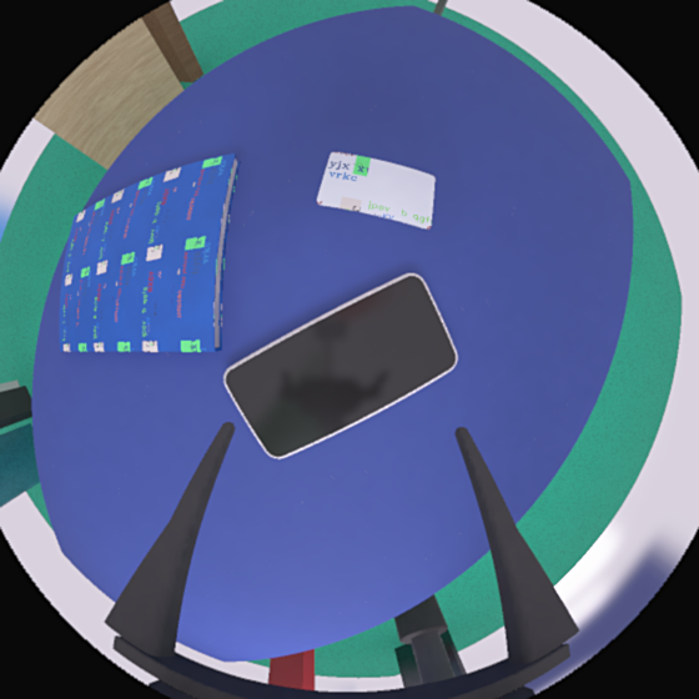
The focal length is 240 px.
Q: The spot at pixel (468, 385) from the card at pixel (377, 189), distance? No need to be exact. Answer in a sentence.
A: distance from the spot at pixel (468, 385) to the card at pixel (377, 189) is roughly 165 millimeters
Q: Where along the depth axis is the phone at pixel (342, 367), counting from the camera? No need to be exact. Answer in a sentence.
A: Looking through the camera, the phone at pixel (342, 367) is about 155 millimeters away.
Q: Give me the depth of the spot at pixel (159, 413). No need to be exact. Answer in a sentence.
A: From the lens, the spot at pixel (159, 413) is about 155 millimeters away.
Q: Tell me the distance from the viewpoint to the book at pixel (150, 265). No need to be exact. Answer in a sentence.
A: In camera coordinates, the book at pixel (150, 265) has a depth of 134 millimeters.
Q: How much distance lies between the book at pixel (150, 265) and the spot at pixel (388, 390), point to point? No need to be exact. Answer in a sentence.
A: From the book at pixel (150, 265) to the spot at pixel (388, 390) it is 201 millimeters.
Q: depth from camera for the card at pixel (377, 189)
No need to be exact. Answer in a sentence.
A: The camera's distance to the card at pixel (377, 189) comes out to 154 millimeters.
Q: Find the distance between the spot at pixel (266, 386) and the camera. No need to be exact. Answer in a sentence.
A: The z-distance from the camera to the spot at pixel (266, 386) is 153 millimeters.
Q: Work out how far the spot at pixel (227, 211) is from the camera's viewpoint. No need to be exact. Answer in a sentence.
A: The spot at pixel (227, 211) is at a depth of 147 millimeters.
